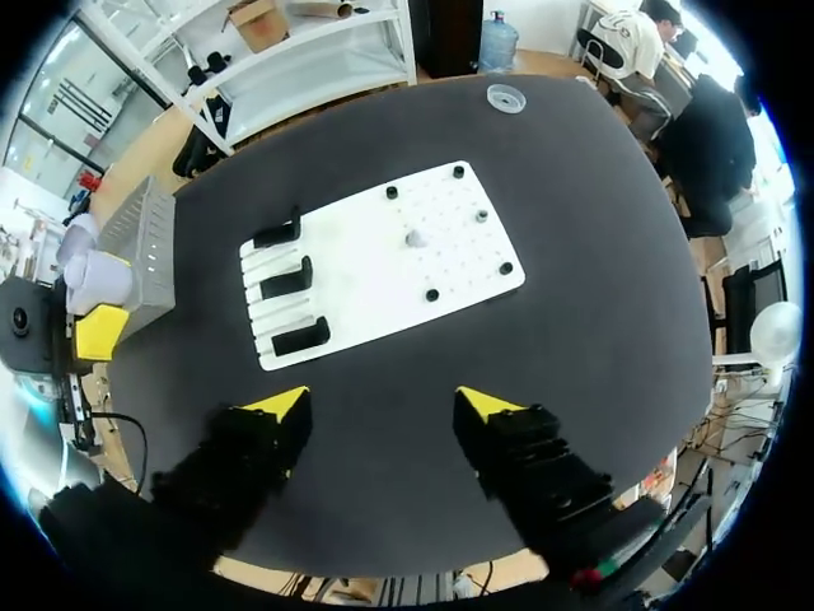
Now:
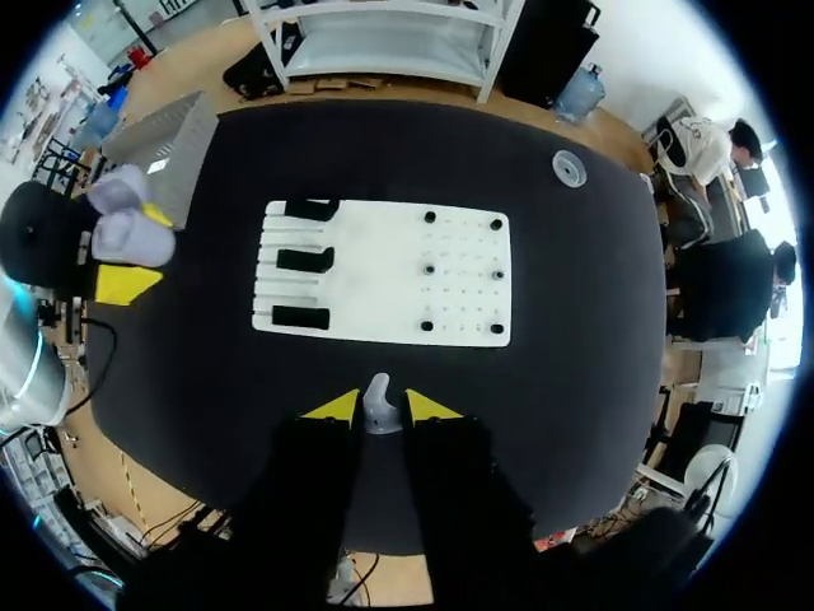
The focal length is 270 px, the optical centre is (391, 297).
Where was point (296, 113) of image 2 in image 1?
[238, 162]
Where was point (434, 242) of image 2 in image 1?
[406, 213]
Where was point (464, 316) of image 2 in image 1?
[467, 270]
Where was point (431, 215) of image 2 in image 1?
[392, 190]
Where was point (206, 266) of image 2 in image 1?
[204, 329]
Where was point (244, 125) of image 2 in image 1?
[198, 191]
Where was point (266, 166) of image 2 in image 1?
[227, 217]
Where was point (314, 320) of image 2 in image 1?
[316, 336]
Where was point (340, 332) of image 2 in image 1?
[348, 339]
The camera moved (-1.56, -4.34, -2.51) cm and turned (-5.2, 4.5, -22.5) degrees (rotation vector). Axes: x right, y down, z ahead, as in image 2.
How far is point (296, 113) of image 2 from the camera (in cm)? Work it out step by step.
Same point in image 1: (238, 162)
Lens distortion: too large to triangulate
Depth ≈ 32.2 cm
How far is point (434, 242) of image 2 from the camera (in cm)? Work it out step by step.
Same point in image 1: (406, 213)
Lens distortion: small
Corrected for the turn = (406, 213) rotated by (5.2, -4.5, 22.5) degrees = (422, 195)
Shift in y = 195 − 242 = -47 px
Pixels from centre = 195 − 297 = -102 px
Depth = (focal length × move down − pixels from centre × move ahead) ÷ shift = (270 × (-4.34) − (-102) × (-2.51)) ÷ (-47) = (-1171.8 − 256.02) ÷ (-47) = -1427.82 ÷ (-47) = 30.4 cm
